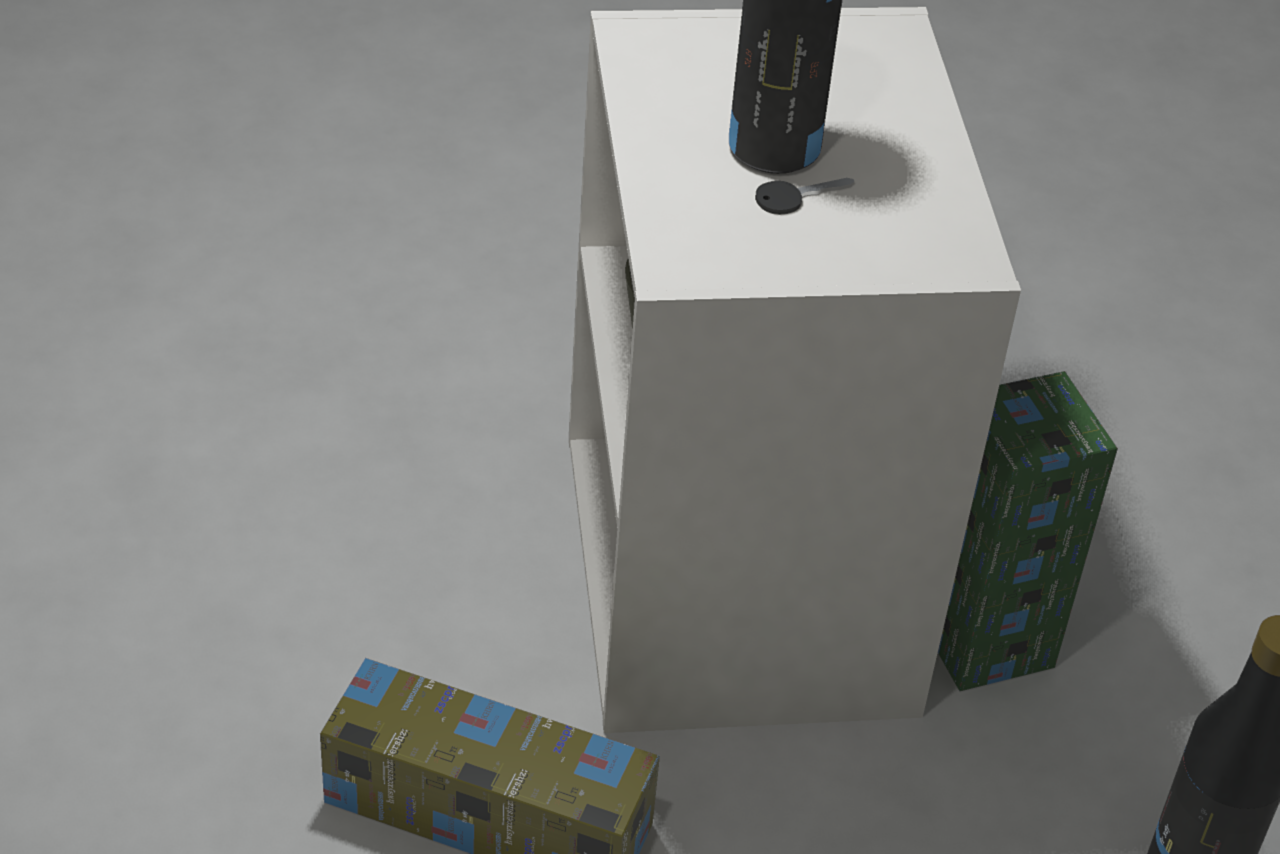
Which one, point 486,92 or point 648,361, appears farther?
point 486,92

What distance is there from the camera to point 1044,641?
4.961ft

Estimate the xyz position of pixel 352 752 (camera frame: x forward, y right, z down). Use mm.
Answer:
(1380, -170, 193)

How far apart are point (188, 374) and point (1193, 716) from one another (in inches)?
29.34

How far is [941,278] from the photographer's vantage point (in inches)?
49.22

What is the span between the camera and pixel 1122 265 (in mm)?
1840

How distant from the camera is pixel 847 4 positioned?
207.8cm

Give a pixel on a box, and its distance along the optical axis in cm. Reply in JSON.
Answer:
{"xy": [1026, 532], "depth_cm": 142.2}

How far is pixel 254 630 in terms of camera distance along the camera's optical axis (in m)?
1.522

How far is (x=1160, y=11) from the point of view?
6.887 feet

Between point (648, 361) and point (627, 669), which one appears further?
point (627, 669)

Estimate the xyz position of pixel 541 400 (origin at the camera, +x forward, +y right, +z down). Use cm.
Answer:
(169.2, -7.2, -1.9)

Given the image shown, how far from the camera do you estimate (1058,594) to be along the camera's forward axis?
4.856 feet

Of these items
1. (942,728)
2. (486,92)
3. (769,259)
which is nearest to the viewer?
(769,259)

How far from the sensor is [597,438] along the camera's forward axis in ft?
5.432

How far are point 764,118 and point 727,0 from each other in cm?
82.1

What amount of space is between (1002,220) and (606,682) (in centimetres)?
61.8

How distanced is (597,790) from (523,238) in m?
0.588
